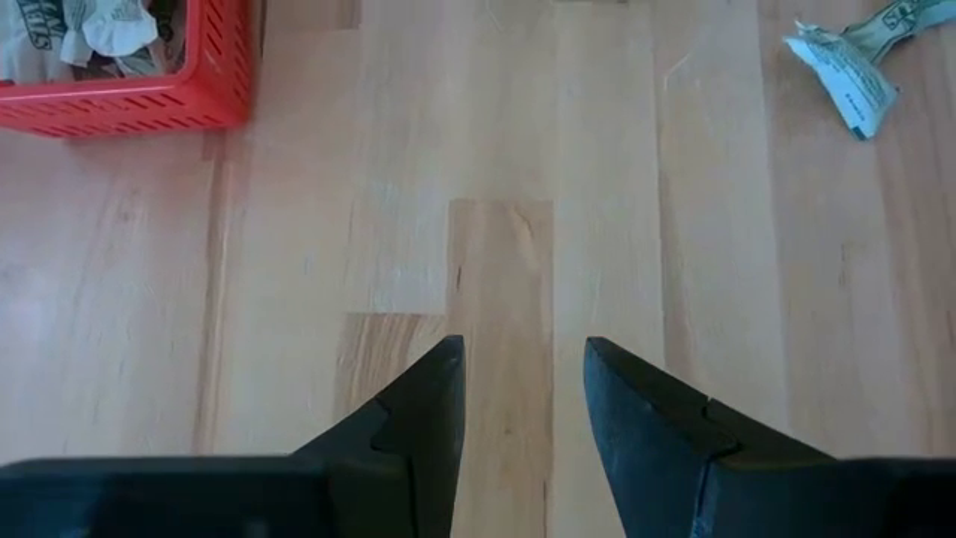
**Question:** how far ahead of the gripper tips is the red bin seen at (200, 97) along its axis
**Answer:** 8.6 centimeters.

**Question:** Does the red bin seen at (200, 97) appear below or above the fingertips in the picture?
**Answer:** Above.

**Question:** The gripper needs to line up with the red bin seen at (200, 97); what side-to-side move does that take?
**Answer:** Left 11.1 centimeters.

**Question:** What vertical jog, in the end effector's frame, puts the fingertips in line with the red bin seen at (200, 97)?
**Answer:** Up 5.6 centimeters.

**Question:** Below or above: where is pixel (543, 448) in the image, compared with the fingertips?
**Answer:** Below.

